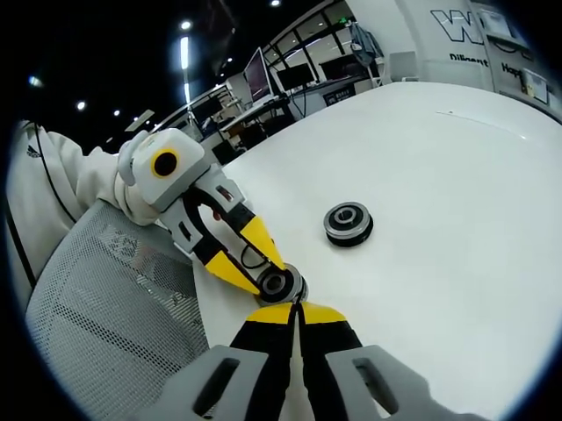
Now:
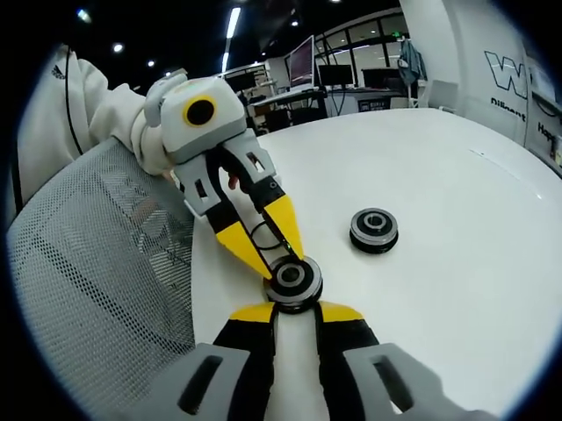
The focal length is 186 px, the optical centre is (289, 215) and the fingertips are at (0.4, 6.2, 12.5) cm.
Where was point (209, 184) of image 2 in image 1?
[190, 224]
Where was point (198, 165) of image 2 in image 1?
[178, 209]
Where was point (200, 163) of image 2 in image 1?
[179, 207]
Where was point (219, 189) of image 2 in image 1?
[201, 226]
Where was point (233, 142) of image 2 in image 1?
[202, 180]
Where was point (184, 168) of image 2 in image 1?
[167, 215]
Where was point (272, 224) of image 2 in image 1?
[251, 244]
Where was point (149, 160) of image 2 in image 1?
[137, 213]
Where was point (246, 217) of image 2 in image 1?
[233, 242]
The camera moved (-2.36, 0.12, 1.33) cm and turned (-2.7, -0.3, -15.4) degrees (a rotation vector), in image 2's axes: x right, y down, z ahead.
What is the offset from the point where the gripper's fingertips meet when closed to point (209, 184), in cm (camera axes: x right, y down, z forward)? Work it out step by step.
Match in image 1: (190, 224)
Lens distortion: too large to triangulate
Depth ≈ 13.9 cm
Right of the camera ≈ -6.4 cm
Down from the camera ≈ -2.5 cm
From the fingertips = (right, down, depth) − fingertips = (-6.4, -2.5, 13.9) − (0.4, 6.2, 12.5) = (-6.8, -8.7, 1.4) cm
Between the fingers? no
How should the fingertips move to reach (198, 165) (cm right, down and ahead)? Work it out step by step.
Match in image 1: (178, 209)
Lens distortion: too large to triangulate
Depth ≈ 14.2 cm
Right of the camera ≈ -7.7 cm
Down from the camera ≈ -4.3 cm
From the fingertips = (right, down, depth) − fingertips = (-7.7, -4.3, 14.2) − (0.4, 6.2, 12.5) = (-8.1, -10.5, 1.7) cm
Between the fingers? no
